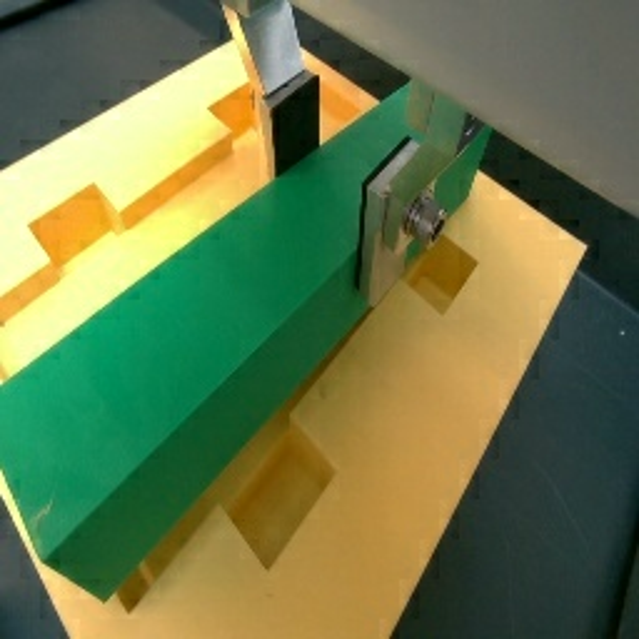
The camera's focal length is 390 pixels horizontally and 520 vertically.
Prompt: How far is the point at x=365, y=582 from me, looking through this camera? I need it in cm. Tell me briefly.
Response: The depth of the point at x=365, y=582 is 11.8 centimetres.

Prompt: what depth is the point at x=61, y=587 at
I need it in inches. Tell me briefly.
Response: The depth of the point at x=61, y=587 is 4.5 inches.

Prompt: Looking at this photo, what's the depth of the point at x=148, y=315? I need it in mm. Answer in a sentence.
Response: In camera coordinates, the point at x=148, y=315 has a depth of 107 millimetres.

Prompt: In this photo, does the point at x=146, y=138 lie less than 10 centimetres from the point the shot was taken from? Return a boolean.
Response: false

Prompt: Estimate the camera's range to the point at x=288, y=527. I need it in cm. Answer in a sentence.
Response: Measured from the camera, the point at x=288, y=527 is 14.6 centimetres away.

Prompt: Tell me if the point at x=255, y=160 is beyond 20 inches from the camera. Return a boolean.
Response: false

